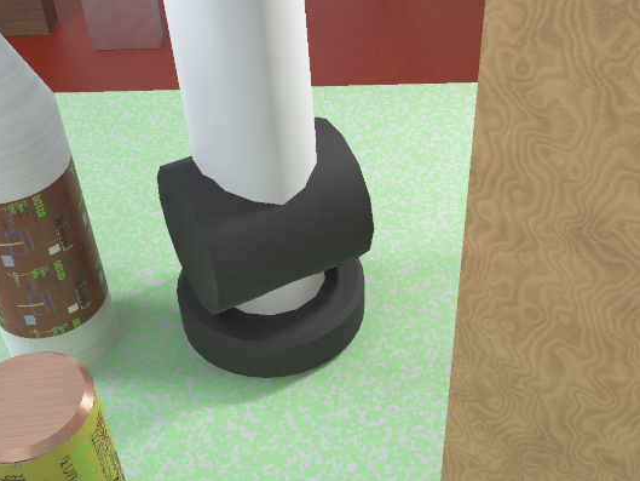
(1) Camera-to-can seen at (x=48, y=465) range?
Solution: 38.8 cm.
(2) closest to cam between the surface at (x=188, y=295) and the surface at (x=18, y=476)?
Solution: The surface at (x=18, y=476).
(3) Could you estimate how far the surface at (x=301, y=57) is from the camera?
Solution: 46.7 cm.
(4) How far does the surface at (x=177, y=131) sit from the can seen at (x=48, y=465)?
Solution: 45.3 cm.
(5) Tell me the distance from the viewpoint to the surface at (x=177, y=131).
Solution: 79.2 cm.
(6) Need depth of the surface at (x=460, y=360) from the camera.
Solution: 36.6 cm.
